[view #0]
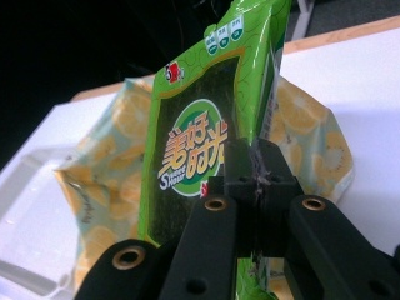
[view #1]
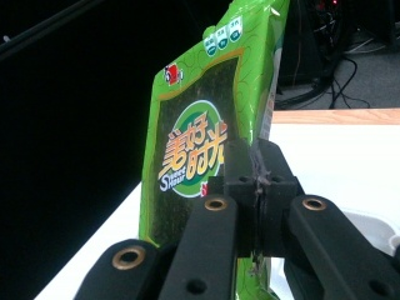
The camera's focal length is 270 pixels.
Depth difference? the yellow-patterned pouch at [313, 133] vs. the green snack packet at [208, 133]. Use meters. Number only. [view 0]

0.066

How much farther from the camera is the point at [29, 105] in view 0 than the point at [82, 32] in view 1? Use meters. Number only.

0.206

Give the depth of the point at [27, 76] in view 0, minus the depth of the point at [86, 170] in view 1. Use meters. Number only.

0.169

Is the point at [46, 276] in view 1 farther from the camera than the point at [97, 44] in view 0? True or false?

false

